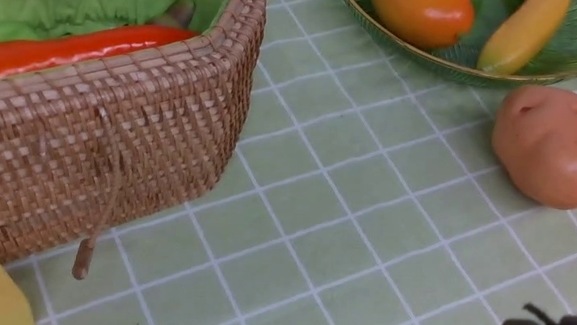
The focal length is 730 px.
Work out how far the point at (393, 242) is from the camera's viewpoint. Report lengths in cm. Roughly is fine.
roughly 47 cm
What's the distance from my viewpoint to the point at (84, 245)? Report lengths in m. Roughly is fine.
roughly 0.38 m
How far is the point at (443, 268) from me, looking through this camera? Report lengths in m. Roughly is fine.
roughly 0.46 m
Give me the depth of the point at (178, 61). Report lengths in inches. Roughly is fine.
roughly 14 in
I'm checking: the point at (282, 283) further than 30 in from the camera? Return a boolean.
false
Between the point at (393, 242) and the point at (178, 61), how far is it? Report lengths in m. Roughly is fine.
roughly 0.19 m
